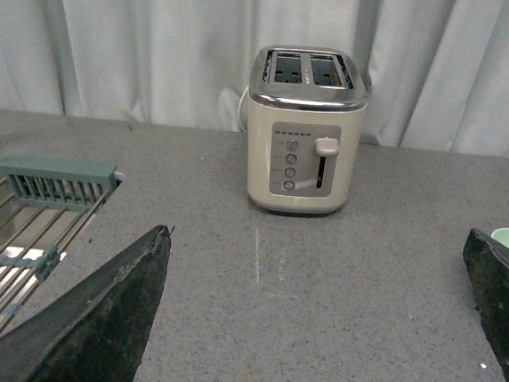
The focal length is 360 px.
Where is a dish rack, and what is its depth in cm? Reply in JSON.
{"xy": [48, 197], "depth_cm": 62.0}
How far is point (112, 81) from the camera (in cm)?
69.9
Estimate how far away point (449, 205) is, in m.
0.571
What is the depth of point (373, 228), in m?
0.512
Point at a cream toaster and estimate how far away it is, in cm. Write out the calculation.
Pixel: (308, 93)
Edge pixels: (248, 127), (360, 131)
Size in the image = √((360 - 248)² + (131 - 127)²) = 112 px
Physical size ≈ 14.3 cm
Distance = focal length × physical size / size in the image = 360 × 14.3 / 112 = 46.0 cm
